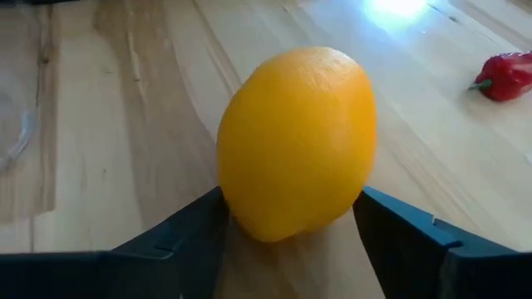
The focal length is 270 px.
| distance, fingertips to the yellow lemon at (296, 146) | 4 cm |
